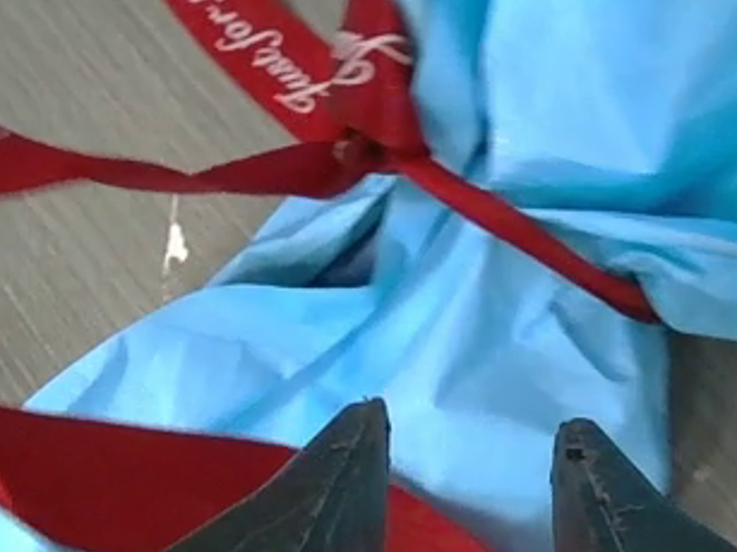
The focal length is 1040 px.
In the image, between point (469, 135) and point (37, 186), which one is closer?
point (37, 186)

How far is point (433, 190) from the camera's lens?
0.19m

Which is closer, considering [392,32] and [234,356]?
[392,32]

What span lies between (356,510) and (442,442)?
0.09 metres

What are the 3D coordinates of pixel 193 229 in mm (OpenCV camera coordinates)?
(-50, -13, 312)

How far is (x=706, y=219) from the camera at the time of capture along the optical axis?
0.596 ft

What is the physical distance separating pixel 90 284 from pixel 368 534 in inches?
9.02

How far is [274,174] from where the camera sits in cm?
18.3

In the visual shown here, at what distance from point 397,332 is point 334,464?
0.297 feet

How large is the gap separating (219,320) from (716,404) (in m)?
0.11

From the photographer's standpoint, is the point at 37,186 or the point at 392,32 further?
the point at 392,32

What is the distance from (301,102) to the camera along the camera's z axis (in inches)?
11.40

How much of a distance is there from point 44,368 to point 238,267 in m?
0.14

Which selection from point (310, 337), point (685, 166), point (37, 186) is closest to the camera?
point (37, 186)

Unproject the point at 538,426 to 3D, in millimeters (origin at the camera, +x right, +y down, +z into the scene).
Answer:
(33, 29, 196)

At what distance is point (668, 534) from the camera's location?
9.2cm

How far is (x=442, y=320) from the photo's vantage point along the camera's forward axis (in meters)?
0.20

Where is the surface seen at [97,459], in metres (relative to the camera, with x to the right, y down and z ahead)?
(-0.044, 0.031, 0.177)

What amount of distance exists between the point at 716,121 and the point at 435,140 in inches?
1.92

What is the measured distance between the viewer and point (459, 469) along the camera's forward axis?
0.20 metres

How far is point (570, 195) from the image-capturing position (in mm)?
183

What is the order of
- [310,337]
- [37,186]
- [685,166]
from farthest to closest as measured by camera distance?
[310,337] → [685,166] → [37,186]

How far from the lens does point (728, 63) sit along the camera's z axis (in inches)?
6.33
